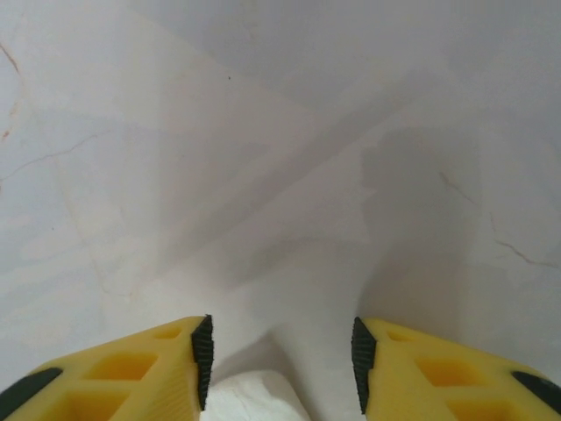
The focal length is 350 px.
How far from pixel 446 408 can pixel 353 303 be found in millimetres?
41

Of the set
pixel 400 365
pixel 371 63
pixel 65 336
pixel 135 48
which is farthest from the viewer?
pixel 65 336

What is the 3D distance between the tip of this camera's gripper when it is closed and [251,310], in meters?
0.01

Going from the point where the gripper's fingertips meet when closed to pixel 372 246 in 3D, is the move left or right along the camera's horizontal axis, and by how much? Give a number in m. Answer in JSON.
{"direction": "right", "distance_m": 0.023}

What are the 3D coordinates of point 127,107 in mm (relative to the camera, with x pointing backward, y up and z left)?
(-112, 34, 50)

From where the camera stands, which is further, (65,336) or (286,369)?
(65,336)

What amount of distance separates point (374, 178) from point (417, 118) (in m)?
0.02

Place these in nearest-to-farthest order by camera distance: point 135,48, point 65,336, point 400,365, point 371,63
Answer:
1. point 400,365
2. point 371,63
3. point 135,48
4. point 65,336

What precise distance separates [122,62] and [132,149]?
0.092 ft

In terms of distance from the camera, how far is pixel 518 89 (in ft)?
0.25

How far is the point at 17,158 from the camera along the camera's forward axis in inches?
5.21

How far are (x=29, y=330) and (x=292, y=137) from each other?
0.14m

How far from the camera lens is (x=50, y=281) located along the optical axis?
0.437 ft

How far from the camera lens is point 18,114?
0.13 metres

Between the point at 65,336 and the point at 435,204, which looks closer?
the point at 435,204

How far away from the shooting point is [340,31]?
0.09 metres

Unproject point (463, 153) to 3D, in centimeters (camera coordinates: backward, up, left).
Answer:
(-8.1, 1.3, -4.4)

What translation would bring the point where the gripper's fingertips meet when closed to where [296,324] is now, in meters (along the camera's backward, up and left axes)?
(-0.006, 0.001, -0.004)

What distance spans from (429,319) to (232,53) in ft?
0.29

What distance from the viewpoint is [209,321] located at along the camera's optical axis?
92 mm

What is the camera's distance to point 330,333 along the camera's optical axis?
0.317ft

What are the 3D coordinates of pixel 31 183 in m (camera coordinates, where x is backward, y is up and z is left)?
(-0.131, 0.010, 0.095)

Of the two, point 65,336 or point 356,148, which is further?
point 65,336

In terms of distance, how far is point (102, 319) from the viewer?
0.13 meters

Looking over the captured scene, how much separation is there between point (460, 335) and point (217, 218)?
0.239 ft

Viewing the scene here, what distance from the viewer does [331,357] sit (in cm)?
9.7

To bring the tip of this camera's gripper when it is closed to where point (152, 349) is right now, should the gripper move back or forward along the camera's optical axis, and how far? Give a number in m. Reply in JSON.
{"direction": "back", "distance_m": 0.023}
